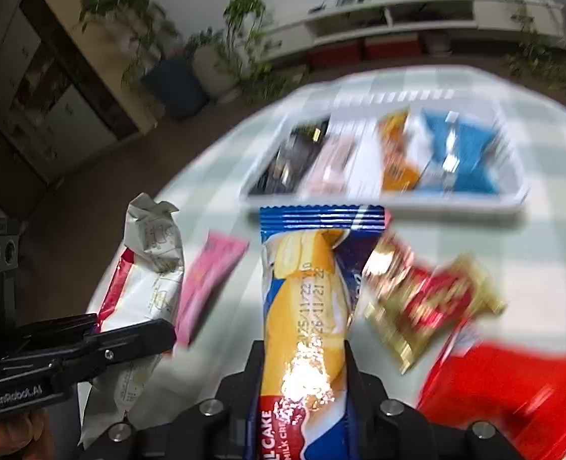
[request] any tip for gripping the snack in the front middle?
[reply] grip gently so the contents don't get crushed
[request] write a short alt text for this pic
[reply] Robot grippers hold wrapped snacks over a checked tablecloth with more snacks and a tray on it.
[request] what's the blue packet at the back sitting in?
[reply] the white tray
[request] Distance of the white tray at (517, 190) relative to the blue-and-yellow cake packet at (306, 326)?
[reply] 8.0 in
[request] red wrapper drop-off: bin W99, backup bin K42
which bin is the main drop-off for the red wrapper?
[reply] The main drop-off is bin W99.
[request] the depth at the blue-and-yellow cake packet at (306, 326)?
[reply] 3.3 in
[request] For this image, determine the depth of the white tray at (517, 190).
[reply] 7.1 in
